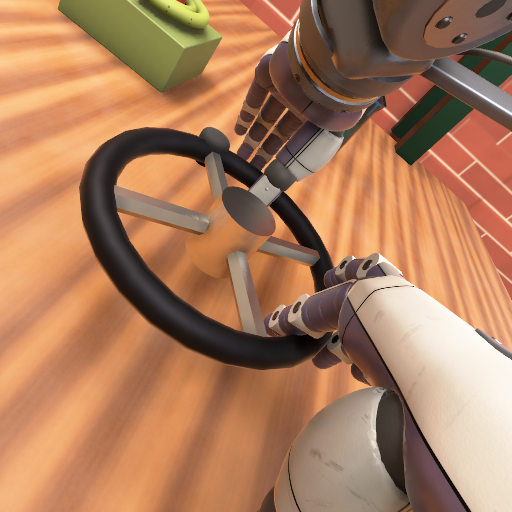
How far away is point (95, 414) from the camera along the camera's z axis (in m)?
0.20

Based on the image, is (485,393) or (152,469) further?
(152,469)

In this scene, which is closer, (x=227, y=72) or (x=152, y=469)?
(x=152, y=469)

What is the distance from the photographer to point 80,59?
1.290 feet

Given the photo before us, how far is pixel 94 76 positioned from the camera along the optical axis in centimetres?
38.9

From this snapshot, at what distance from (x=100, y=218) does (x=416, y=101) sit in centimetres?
124.9

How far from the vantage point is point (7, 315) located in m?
0.20

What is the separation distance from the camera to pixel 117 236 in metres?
0.16

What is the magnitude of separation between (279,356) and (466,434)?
0.361 ft

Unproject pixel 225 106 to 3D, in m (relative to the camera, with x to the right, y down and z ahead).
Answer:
(-0.043, -0.211, 0.543)

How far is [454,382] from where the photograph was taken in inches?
3.12

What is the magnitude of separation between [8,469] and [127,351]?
0.08 m

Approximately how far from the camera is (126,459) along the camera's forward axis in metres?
0.19

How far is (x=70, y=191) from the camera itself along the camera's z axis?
278mm

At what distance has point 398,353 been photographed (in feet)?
0.32

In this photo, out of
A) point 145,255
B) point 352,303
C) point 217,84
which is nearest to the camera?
point 352,303

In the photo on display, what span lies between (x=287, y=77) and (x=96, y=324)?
0.18 metres

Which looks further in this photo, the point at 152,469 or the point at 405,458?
the point at 152,469

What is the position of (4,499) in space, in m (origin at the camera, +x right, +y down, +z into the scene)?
(-0.103, 0.099, 0.157)

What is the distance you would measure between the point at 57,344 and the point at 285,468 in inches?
6.08

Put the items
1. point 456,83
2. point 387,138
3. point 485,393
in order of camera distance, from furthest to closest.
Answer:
point 387,138, point 456,83, point 485,393

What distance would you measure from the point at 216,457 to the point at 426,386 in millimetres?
174

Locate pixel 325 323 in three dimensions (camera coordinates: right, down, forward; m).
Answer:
(0.029, 0.028, 0.160)
